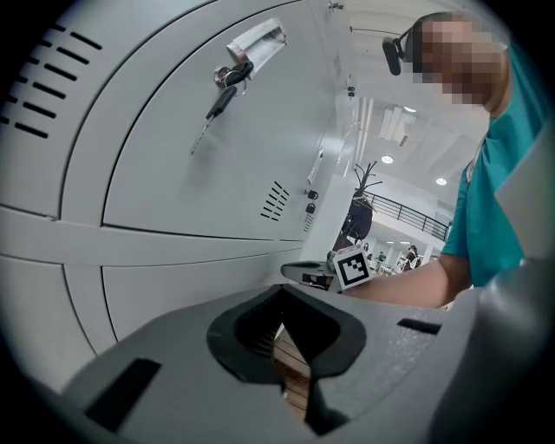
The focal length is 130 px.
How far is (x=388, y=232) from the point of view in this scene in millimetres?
4602

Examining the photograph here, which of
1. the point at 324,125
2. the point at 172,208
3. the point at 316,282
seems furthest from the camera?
the point at 324,125

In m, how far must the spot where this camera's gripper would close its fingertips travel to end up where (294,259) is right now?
0.416

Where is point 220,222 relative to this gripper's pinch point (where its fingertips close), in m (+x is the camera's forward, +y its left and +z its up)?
(0.030, 0.072, 0.049)

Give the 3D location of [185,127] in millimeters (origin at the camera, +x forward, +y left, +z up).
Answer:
(74, 69, 67)

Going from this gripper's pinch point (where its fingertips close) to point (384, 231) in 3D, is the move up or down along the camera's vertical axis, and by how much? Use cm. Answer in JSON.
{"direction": "down", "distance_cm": 48.5}

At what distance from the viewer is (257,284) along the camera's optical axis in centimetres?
29.1

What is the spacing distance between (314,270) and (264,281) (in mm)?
138

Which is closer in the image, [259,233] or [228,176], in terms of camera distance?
[228,176]

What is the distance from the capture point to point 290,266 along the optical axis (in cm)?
29.5

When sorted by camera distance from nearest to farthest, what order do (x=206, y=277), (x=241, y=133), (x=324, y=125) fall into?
(x=241, y=133), (x=206, y=277), (x=324, y=125)

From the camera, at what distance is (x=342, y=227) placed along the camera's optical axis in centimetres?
130.3

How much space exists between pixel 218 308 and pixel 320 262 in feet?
0.969

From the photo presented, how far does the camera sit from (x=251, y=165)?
0.485ft

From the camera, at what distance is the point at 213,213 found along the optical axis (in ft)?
0.420

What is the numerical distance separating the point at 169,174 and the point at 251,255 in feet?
0.575

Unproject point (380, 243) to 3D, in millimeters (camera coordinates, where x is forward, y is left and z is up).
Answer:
(4766, -4410, -1068)

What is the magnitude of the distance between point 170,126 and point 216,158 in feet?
0.157

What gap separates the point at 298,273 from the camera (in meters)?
0.271

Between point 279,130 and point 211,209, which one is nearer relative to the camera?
point 211,209

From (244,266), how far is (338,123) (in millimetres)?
542

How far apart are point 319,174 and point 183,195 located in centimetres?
38.2

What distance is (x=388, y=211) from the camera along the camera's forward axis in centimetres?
468.9

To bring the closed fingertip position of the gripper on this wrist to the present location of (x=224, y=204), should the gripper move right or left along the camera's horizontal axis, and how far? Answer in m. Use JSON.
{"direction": "left", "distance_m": 0.066}

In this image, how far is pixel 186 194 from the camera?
9.7 cm

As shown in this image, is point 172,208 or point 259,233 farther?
point 259,233

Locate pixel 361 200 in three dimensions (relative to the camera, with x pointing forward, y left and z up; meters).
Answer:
(1.219, -0.861, 0.185)
